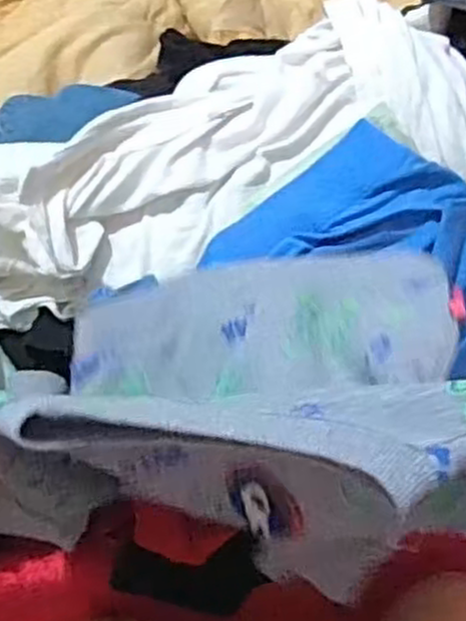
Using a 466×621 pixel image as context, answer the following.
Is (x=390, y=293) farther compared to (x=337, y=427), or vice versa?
(x=390, y=293)

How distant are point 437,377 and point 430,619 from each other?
0.976ft

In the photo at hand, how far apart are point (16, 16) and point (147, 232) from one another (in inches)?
29.53

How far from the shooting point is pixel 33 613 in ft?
1.966

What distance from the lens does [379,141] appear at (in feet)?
1.882

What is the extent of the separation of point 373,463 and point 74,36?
0.840 m

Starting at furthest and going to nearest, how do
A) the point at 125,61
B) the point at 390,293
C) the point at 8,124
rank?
1. the point at 125,61
2. the point at 8,124
3. the point at 390,293

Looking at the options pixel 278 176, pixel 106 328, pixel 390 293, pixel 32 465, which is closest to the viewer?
pixel 32 465

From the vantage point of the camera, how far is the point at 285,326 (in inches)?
17.92

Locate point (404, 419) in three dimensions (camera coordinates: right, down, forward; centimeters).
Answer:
(6.9, 4.4, 30.3)

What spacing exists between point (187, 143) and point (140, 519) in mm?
284

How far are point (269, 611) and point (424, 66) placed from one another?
473 mm

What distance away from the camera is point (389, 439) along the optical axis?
0.977 feet

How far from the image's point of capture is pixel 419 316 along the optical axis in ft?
1.384

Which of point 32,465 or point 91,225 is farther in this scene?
point 91,225

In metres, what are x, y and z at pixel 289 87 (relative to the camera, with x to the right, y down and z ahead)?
(0.045, -0.176, 0.610)

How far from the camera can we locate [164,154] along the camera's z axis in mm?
593

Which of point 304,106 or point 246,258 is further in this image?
point 304,106

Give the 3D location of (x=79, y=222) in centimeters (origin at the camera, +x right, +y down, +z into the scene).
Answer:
(-11.4, -6.5, 58.1)

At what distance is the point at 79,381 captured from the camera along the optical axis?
1.763 feet

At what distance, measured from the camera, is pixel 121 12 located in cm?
106.4

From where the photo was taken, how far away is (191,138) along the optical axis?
1.958 feet

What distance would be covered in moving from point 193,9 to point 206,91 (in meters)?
0.456
